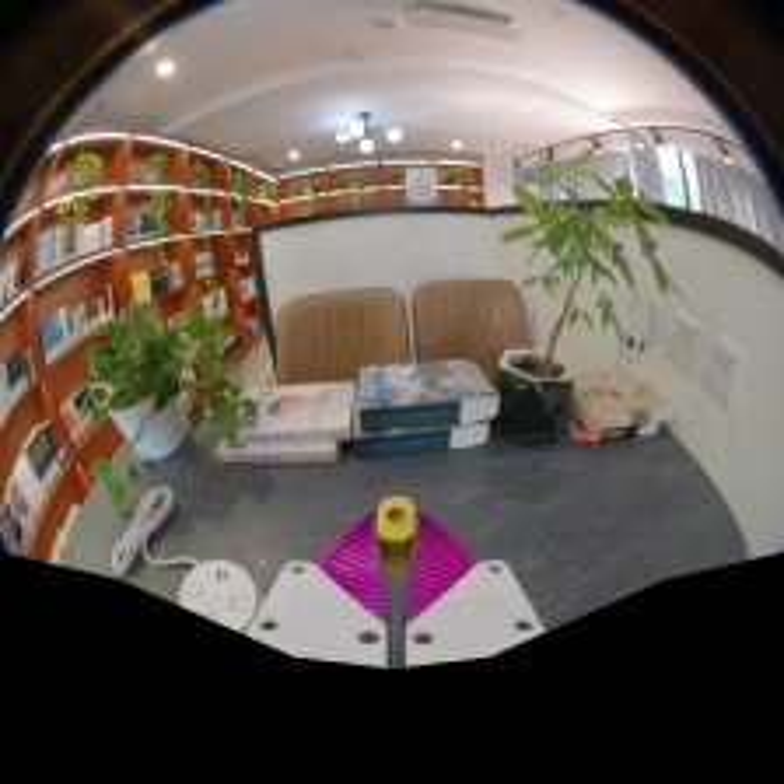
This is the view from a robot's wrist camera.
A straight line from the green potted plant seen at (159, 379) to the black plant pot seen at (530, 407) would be 60 cm long.
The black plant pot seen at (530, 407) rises 11 cm from the table.
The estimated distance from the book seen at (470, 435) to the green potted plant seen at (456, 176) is 478 cm.
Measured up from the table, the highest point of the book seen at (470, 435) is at 4 cm.
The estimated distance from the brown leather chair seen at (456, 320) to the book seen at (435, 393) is 62 cm.
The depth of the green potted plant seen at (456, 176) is 376 cm.
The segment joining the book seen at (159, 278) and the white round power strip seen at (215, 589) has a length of 233 cm.
